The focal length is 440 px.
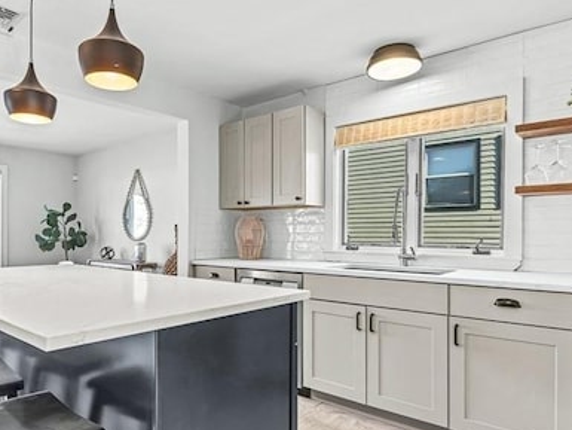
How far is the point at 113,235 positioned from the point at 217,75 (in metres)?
3.35

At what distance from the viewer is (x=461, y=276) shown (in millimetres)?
2599

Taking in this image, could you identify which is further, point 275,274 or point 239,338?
point 275,274

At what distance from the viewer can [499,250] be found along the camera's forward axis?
3.03m

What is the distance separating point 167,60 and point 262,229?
171 cm

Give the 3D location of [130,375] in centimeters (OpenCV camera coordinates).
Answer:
(-47, 48, 125)

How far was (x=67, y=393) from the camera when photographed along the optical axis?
1.49 meters

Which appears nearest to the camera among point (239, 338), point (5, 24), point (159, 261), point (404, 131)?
point (239, 338)

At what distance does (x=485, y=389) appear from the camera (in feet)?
7.86

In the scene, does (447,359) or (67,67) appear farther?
(67,67)

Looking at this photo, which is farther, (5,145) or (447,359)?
(5,145)

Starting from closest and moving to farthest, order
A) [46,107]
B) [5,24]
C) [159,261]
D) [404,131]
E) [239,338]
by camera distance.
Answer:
1. [239,338]
2. [46,107]
3. [5,24]
4. [404,131]
5. [159,261]

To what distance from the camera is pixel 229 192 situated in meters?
4.08

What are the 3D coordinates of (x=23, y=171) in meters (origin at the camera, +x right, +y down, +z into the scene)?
(-3.79, -0.62, 5.92)

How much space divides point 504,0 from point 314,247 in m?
2.17

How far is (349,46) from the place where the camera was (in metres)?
3.14

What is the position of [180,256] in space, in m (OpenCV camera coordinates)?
(-0.97, 0.38, 3.88)

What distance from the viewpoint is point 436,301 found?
8.34 ft

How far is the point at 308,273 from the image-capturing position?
306cm

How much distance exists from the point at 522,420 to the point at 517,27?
2263 millimetres

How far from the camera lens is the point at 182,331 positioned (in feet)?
4.09

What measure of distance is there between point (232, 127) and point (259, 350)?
9.48ft

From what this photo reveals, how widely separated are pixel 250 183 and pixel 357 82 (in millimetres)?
1217
